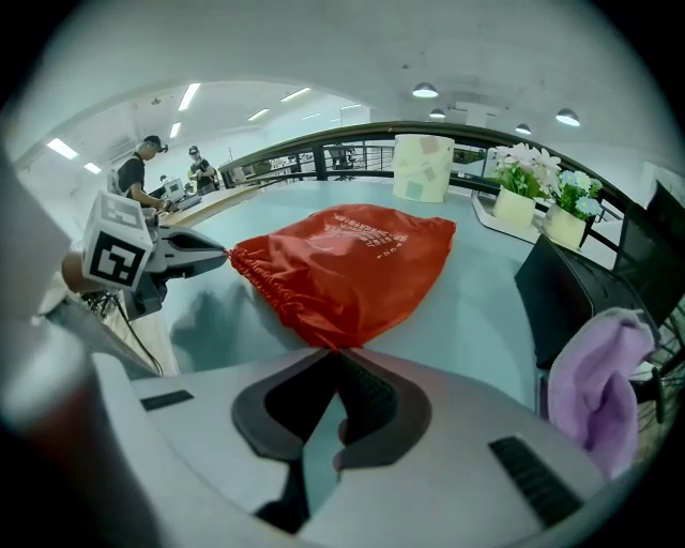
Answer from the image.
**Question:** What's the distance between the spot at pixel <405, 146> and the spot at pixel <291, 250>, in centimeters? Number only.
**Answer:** 42.5

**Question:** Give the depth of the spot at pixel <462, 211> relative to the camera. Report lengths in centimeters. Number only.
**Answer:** 36.2

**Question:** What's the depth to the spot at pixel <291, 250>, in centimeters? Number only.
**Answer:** 18.7

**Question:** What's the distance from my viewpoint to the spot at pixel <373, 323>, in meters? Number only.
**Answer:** 0.144

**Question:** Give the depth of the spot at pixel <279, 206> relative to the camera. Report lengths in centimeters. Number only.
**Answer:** 49.9

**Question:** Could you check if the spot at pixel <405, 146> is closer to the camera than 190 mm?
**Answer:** No.

